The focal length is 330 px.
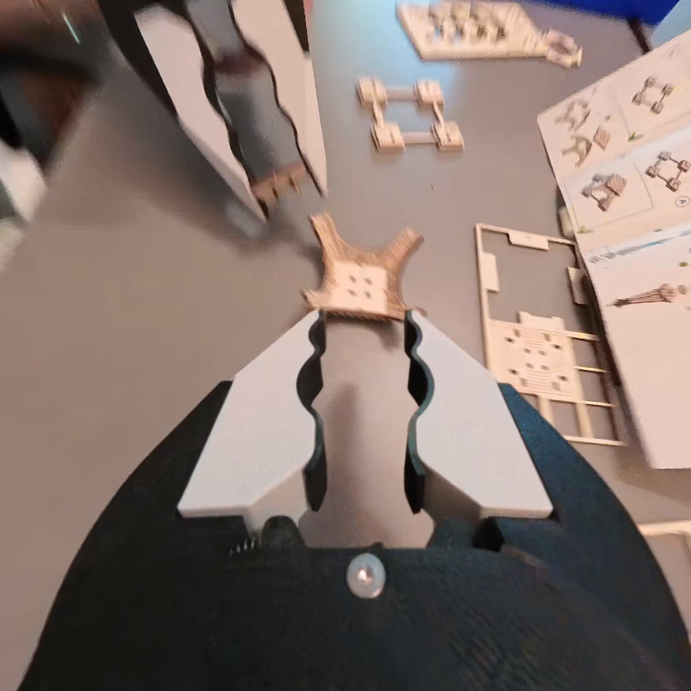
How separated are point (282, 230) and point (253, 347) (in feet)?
0.302

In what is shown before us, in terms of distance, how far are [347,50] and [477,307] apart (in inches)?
11.90

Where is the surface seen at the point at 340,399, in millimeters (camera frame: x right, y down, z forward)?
(-2, 33, 203)

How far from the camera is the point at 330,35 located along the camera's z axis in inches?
13.43

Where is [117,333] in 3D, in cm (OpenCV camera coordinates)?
(-13.2, -0.7, 20.5)

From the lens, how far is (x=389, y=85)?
322mm

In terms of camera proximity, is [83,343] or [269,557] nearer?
[269,557]

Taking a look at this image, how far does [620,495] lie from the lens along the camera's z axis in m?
0.195

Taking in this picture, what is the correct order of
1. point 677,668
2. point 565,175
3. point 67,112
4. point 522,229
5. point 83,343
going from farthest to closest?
point 67,112 → point 565,175 → point 522,229 → point 83,343 → point 677,668

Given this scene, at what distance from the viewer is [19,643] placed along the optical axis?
0.150m

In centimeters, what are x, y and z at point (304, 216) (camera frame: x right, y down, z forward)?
(-2.9, -9.6, 25.2)

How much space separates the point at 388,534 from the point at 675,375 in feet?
0.646

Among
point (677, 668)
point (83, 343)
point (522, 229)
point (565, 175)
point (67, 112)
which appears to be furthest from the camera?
point (67, 112)

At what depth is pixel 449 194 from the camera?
278 millimetres

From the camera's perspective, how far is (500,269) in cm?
25.4

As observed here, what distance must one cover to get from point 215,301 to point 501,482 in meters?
0.199

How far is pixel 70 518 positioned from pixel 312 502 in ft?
0.521

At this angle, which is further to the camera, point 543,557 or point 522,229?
point 522,229

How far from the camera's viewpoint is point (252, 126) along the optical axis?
281mm

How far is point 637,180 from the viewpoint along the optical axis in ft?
0.820

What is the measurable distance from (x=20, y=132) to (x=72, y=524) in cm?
44.4

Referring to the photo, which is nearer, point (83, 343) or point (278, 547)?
point (278, 547)

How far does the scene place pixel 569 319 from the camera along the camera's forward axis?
0.795 feet
